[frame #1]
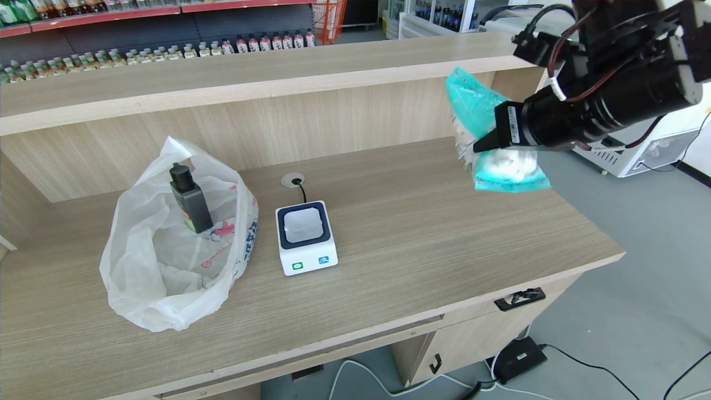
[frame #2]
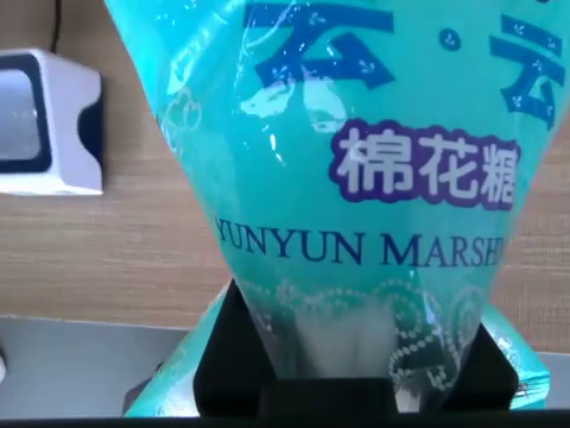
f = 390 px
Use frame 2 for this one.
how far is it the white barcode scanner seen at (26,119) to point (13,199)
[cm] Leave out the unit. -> 12.1
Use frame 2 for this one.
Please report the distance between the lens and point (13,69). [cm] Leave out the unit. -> 29.6
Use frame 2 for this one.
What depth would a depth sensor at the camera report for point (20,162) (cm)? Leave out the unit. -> 30.7
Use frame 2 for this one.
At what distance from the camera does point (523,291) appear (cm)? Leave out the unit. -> 28.3
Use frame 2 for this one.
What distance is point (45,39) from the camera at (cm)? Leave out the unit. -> 37.2
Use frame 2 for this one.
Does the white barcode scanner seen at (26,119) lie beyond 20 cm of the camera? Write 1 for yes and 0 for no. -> 1
